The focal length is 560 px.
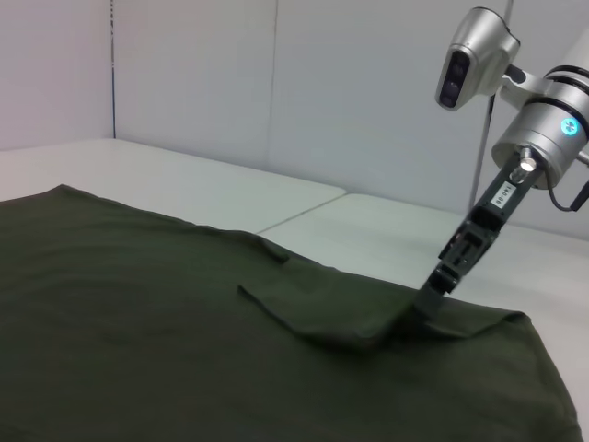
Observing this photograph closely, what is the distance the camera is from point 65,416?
13.88 inches

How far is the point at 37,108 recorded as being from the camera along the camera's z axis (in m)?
1.04

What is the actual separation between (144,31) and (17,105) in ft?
0.91

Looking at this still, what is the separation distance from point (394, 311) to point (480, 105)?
1.462ft

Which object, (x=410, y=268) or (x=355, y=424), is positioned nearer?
(x=355, y=424)

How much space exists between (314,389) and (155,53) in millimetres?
883

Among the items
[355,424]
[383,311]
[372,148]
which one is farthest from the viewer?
[372,148]

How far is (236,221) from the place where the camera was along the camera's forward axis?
0.75 metres

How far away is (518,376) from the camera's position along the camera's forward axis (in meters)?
0.44

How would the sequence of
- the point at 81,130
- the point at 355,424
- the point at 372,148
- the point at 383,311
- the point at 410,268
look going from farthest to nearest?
the point at 81,130 → the point at 372,148 → the point at 410,268 → the point at 383,311 → the point at 355,424

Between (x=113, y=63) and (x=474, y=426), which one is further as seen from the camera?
(x=113, y=63)

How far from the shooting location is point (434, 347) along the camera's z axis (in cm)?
46.9

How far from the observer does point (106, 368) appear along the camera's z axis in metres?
0.41

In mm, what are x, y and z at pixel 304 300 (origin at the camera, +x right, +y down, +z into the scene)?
(15, 72, 531)

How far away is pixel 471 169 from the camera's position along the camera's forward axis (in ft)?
2.84

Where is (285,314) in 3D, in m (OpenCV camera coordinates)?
(-0.002, 0.080, 0.502)

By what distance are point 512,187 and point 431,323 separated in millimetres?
138

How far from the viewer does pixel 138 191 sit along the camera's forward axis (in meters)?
0.83

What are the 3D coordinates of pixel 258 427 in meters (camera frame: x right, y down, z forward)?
(-0.019, 0.128, 0.355)

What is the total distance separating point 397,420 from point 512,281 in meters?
0.32

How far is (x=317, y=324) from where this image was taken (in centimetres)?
48.8

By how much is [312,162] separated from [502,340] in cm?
56.9

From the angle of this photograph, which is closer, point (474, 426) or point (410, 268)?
point (474, 426)
